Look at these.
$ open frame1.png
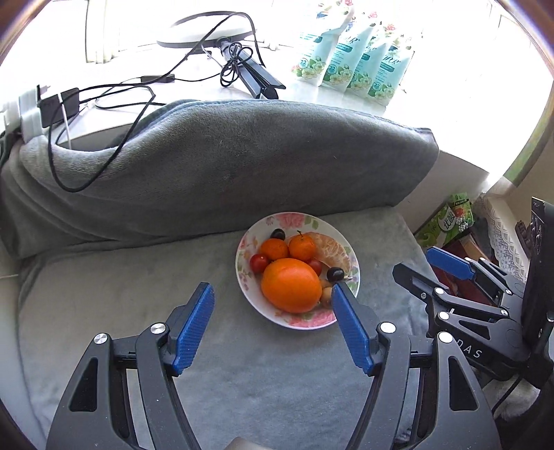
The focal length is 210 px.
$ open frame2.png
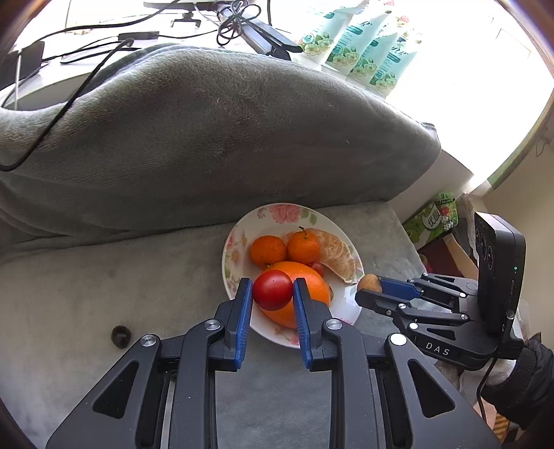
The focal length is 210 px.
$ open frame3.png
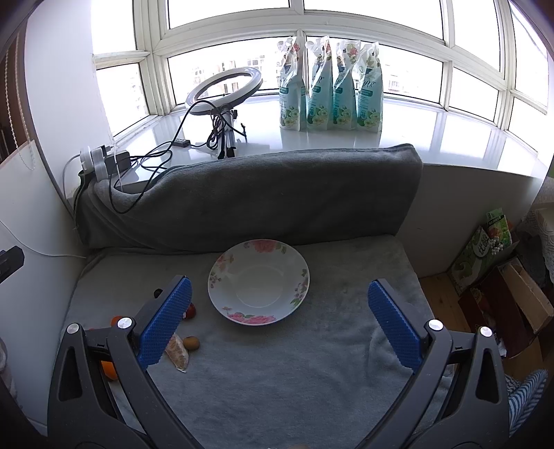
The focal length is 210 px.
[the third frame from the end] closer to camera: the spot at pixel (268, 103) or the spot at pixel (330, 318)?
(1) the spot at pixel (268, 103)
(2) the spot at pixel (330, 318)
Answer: 1
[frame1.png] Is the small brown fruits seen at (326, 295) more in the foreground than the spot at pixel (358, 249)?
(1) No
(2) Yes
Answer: 2
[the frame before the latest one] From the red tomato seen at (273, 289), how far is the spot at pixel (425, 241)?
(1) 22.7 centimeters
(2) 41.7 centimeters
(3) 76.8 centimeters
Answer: 3
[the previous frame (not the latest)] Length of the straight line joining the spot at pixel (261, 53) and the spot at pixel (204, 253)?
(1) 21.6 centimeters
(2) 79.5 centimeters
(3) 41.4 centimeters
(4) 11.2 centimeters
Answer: 1
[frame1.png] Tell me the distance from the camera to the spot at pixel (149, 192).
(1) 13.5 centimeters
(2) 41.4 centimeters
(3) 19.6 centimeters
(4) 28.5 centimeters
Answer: 3
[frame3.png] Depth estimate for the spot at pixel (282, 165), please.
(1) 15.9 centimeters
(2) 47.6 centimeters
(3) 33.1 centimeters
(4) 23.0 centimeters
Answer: 3
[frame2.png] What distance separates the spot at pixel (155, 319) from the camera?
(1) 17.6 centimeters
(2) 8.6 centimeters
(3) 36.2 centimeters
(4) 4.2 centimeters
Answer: 1
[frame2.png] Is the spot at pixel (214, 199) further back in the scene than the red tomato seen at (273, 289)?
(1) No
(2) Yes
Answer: 2
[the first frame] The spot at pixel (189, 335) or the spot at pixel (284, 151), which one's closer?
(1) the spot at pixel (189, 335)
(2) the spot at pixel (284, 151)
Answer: 1
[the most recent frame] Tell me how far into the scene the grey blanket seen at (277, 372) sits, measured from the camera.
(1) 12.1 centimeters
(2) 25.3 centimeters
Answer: 2
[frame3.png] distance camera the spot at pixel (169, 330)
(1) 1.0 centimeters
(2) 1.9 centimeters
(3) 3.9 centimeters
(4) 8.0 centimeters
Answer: 4
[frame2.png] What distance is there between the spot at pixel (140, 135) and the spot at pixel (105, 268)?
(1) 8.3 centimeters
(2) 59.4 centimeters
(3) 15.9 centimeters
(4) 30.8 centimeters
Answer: 3
